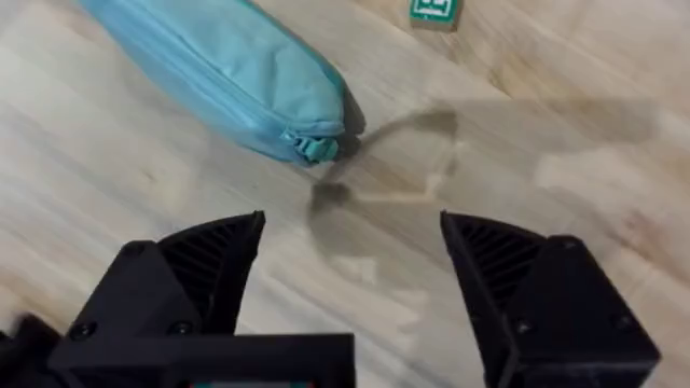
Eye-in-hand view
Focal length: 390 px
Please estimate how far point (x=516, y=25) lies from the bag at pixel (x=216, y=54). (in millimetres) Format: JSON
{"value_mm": 205}

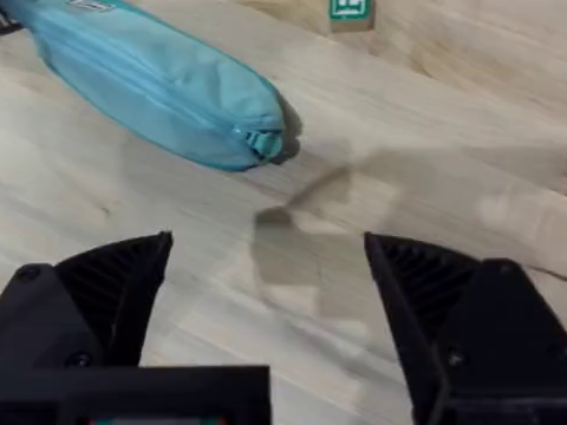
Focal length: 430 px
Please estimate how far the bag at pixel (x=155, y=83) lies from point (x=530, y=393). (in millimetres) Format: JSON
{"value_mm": 261}

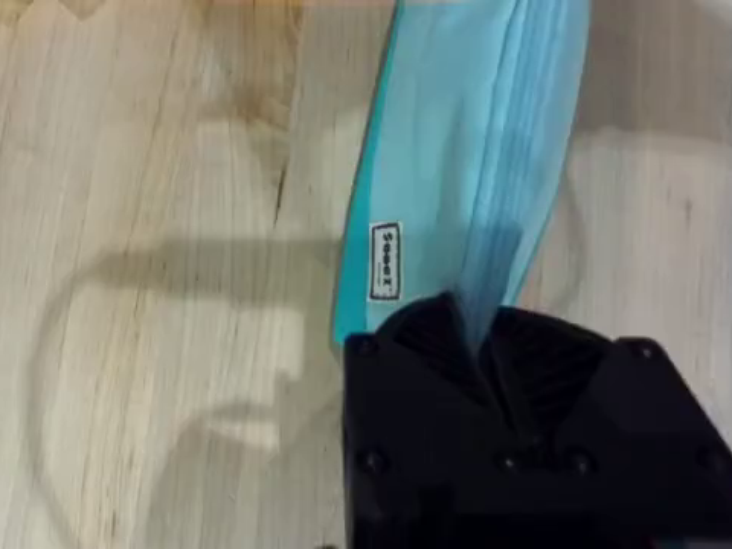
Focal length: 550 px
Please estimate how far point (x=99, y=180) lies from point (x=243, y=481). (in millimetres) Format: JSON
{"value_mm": 161}

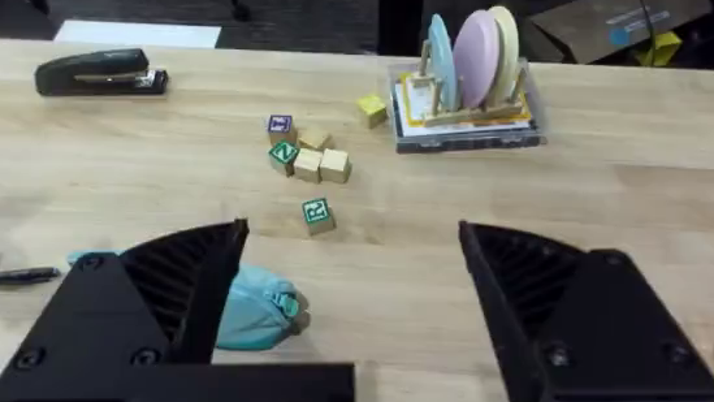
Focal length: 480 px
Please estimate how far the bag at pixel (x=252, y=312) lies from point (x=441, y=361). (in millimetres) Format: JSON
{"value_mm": 199}

